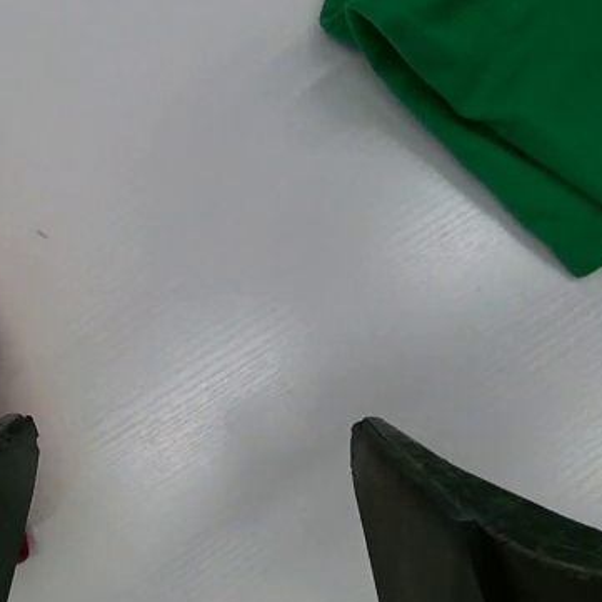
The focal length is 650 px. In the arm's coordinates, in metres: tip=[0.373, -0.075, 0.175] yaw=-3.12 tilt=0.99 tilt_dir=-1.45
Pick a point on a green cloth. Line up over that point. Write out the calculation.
Green cloth: at (577, 74)
Where the gripper would land: (258, 419)
Error right in the image ≈ 0.142 m
Error up in the image ≈ 0.144 m
Image right, in the arm's axes = (cos(yaw), sin(yaw)) = (cos(-3.12), sin(-3.12)) = (-1.000, -0.022)
Image up, in the arm's axes = (-sin(yaw), cos(yaw)) = (0.022, -1.000)
Move = error right × image right + error up × image up = 0.142 × (-1.000, -0.022) + 0.144 × (0.022, -1.000) = (-0.139, -0.147) m
New position = tip + move = (0.373, -0.075) + (-0.139, -0.147) = (0.234, -0.222) m
Distance to move = √((-0.139)² + (-0.147)²) = 0.202 m
Lined up before moving (within 0.02 m)? 0.202 ≥ 0.02, so no
